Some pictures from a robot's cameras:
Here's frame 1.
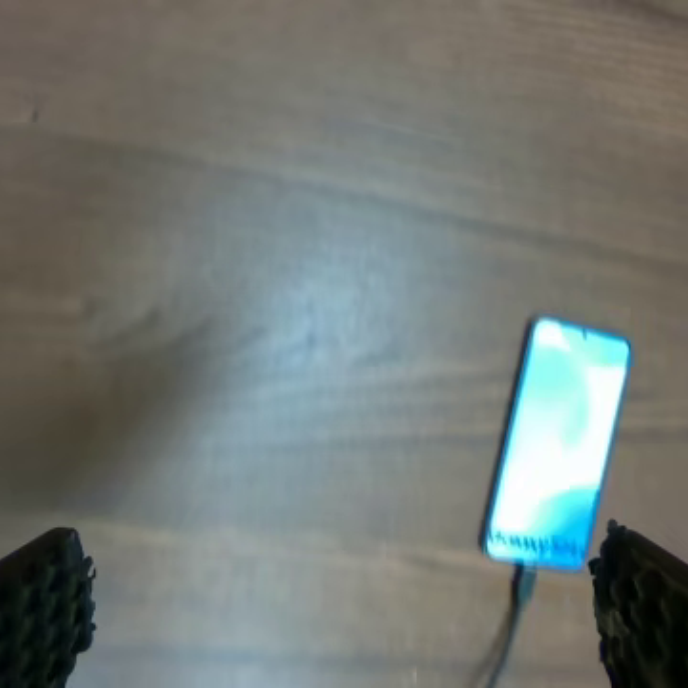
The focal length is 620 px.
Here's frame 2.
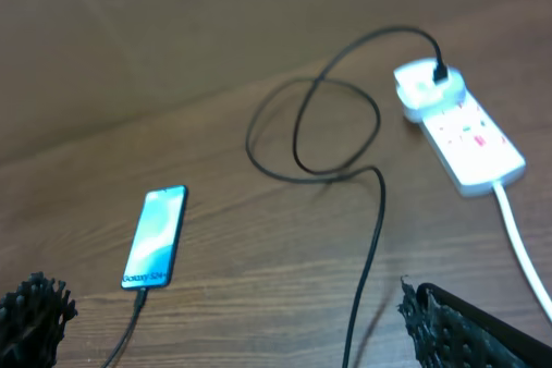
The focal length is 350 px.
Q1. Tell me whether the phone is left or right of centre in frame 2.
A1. Left.

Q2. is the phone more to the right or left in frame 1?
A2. Right.

